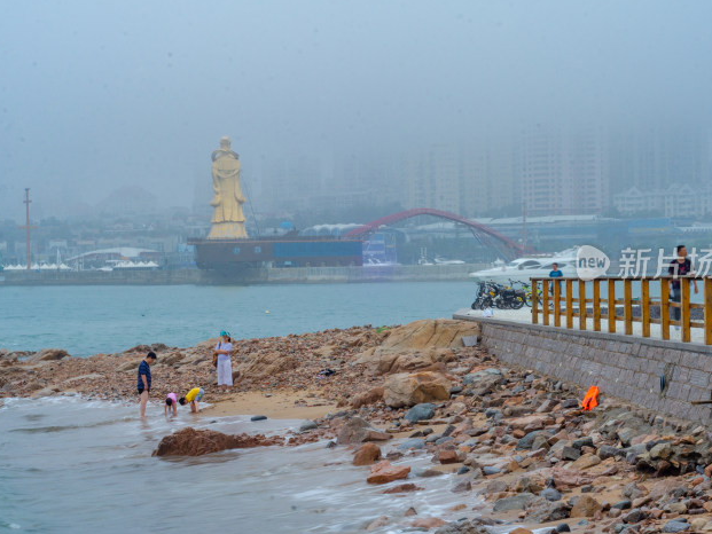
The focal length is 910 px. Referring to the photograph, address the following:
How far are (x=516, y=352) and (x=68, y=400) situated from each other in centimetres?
1167

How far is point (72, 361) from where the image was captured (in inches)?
1220

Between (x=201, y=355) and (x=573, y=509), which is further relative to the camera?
(x=201, y=355)

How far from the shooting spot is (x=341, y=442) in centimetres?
1424

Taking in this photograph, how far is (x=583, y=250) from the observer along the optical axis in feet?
72.3

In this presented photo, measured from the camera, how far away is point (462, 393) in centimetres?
1634

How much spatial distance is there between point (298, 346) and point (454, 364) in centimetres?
715

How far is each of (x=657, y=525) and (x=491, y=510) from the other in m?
2.06

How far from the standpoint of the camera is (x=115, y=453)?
15.6 m

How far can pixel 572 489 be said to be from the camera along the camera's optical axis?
9.39 meters

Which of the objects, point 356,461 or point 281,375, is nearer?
point 356,461

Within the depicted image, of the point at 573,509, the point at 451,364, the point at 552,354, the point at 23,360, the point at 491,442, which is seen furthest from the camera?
the point at 23,360

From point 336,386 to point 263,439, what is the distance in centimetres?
500

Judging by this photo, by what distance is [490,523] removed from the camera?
29.1ft

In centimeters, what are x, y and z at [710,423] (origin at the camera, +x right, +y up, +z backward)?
(384, -170, -976)

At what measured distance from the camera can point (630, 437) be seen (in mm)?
10558

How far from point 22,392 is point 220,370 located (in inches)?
274

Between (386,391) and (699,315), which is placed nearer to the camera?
(386,391)

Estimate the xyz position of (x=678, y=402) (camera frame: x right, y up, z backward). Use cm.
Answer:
(382, -161, -1068)

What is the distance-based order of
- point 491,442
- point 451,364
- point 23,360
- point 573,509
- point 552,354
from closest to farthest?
point 573,509 → point 491,442 → point 552,354 → point 451,364 → point 23,360

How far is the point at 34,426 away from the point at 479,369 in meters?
9.44

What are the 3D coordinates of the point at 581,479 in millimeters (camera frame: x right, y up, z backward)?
(2386, -2247, -9534)

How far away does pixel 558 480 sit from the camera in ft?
31.2
